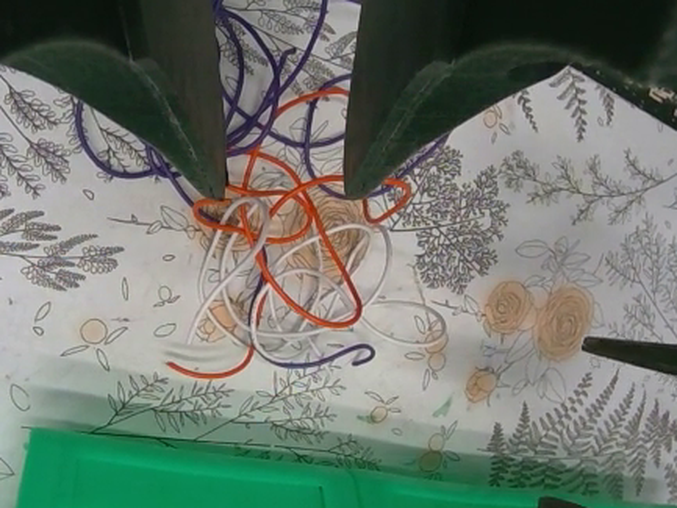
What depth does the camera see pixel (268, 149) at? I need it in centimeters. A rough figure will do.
roughly 23 cm
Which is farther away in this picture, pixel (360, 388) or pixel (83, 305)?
pixel (360, 388)
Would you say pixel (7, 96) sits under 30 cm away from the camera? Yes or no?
yes
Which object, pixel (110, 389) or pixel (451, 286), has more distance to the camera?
pixel (451, 286)
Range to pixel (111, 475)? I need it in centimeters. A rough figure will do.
roughly 19 cm
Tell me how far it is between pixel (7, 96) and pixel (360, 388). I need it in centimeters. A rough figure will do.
roughly 18 cm
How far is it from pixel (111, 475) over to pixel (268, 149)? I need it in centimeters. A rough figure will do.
roughly 13 cm
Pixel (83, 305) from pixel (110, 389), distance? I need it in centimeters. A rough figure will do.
roughly 3 cm
